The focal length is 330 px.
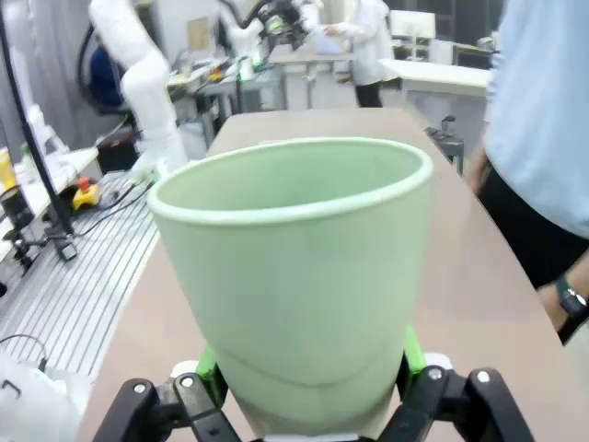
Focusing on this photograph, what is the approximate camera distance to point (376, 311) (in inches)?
3.02

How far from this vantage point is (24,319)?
1.858 ft

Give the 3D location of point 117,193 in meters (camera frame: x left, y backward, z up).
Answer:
(0.564, -0.946, 0.110)

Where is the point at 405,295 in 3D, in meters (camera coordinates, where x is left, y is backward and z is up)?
(-0.028, -0.082, -0.017)

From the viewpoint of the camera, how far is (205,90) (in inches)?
85.42

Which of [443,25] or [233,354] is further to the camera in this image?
[443,25]

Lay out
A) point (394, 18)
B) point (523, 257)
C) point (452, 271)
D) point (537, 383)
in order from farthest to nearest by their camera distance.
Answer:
point (394, 18) → point (523, 257) → point (452, 271) → point (537, 383)

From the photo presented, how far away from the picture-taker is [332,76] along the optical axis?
5102 mm

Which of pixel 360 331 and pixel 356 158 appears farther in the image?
pixel 356 158

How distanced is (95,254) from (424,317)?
76.3 centimetres

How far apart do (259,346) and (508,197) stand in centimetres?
62.5

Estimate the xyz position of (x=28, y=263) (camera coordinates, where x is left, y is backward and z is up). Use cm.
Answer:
(74.8, -71.4, -9.8)

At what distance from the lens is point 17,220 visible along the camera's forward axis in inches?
26.39

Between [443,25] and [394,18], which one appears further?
[443,25]

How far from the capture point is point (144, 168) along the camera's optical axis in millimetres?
925

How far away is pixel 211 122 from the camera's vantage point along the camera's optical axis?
101.80 inches

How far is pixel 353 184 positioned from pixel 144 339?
0.371 metres

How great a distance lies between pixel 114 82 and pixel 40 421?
2.869 meters

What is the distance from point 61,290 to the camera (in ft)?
2.105

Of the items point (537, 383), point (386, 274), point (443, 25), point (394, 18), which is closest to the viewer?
point (386, 274)

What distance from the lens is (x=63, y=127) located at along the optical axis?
9.806 ft

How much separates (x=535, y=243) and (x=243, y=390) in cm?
60.2

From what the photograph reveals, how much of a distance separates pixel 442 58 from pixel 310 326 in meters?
5.440
